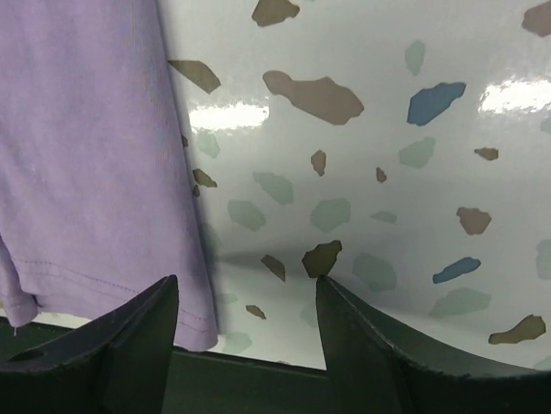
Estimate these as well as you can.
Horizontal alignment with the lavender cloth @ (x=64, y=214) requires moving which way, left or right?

left

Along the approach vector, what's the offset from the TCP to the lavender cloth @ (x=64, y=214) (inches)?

1.6 in

